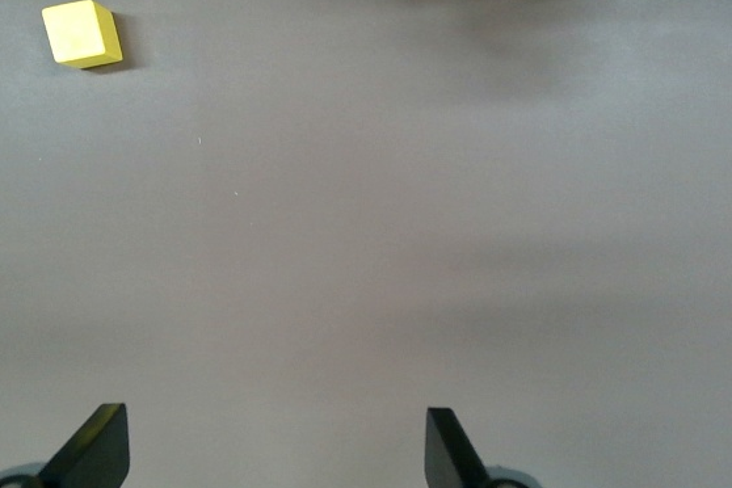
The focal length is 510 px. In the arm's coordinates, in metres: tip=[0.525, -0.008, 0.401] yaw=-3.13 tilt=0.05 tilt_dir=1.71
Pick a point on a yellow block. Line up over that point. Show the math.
Yellow block: pixel (80, 26)
Where the gripper would land: (299, 227)
Gap right in the picture ~ -0.197 m
Gap up in the picture ~ 0.201 m
Picture right, in the arm's axes = (cos(yaw), sin(yaw)) = (cos(-3.13), sin(-3.13)) = (-1.000, -0.012)
Picture up, in the arm's axes = (-sin(yaw), cos(yaw)) = (0.012, -1.000)
Move = gap right * picture right + gap up * picture up = -0.197 * (-1.000, -0.012) + 0.201 * (0.012, -1.000) = (0.199, -0.199) m
New position = tip + move = (0.525, -0.008) + (0.199, -0.199) = (0.724, -0.207) m
Distance to move = sqrt(0.199**2 + (-0.199)**2) = 0.281 m
Lined up before moving (within 0.02 m)? 0.281 >= 0.02, so no
